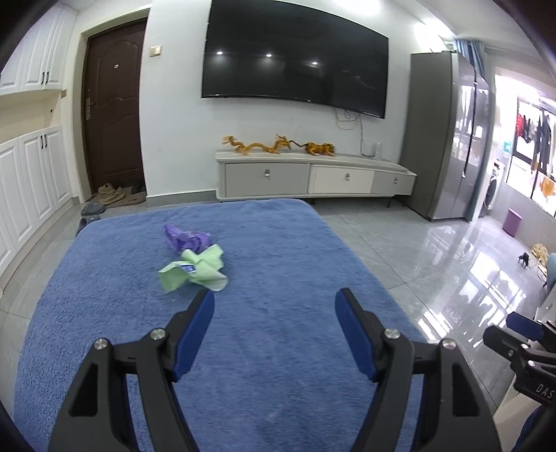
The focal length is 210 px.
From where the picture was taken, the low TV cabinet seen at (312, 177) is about 1.481 m away.
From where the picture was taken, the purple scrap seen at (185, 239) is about 0.306 m away.
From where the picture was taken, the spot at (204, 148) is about 1.424 m away.
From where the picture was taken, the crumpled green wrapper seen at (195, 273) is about 0.260 m away.
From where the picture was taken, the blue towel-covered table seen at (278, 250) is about 0.357 m away.
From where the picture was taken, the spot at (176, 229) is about 0.340 m away.
